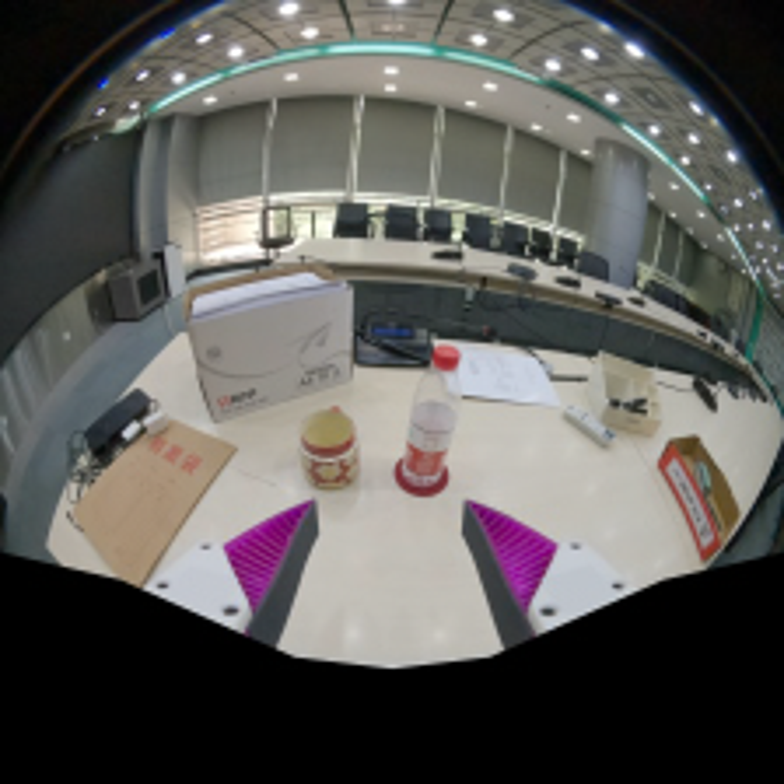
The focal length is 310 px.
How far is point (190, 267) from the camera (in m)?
3.773
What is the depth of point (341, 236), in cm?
427.5
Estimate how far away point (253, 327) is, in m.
0.476
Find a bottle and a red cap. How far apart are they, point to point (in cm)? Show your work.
Bottle: at (435, 397), depth ~ 35.8 cm
Red cap: at (446, 358), depth ~ 33.3 cm
Difference in the image plane ~ 4.4 cm
Depth difference = 35.8 - 33.3 = 2.5 cm
Total distance = sqrt(difference in the image plane**2 + depth difference**2) = sqrt(4.4**2 + 2.5**2) = 5.1 cm
